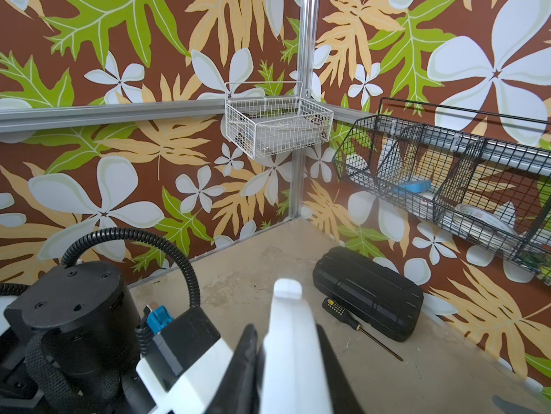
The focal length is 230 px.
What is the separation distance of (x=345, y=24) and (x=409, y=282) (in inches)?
24.53

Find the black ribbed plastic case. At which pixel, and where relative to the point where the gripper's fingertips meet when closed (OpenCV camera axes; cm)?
(369, 287), offset (22.2, 12.7, 45.2)

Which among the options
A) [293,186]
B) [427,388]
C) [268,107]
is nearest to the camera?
[427,388]

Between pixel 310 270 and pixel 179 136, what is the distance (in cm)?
49.5

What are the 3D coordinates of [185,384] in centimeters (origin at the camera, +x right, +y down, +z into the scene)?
(-4.6, 8.4, 11.9)

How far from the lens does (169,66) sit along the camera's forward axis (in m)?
0.518

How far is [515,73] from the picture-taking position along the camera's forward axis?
36.6 cm

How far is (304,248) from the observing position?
767mm

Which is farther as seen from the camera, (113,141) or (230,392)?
(113,141)

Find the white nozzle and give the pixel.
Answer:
(288, 297)

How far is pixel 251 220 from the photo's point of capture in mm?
861

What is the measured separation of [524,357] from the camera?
0.460m

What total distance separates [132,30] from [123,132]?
0.187 m

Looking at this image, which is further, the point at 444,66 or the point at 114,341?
the point at 444,66

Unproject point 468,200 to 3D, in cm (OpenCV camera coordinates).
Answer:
(39.3, -1.3, 46.1)

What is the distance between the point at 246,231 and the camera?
868 millimetres

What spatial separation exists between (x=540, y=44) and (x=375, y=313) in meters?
0.511

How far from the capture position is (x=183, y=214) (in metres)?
0.687

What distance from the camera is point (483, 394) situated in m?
0.431
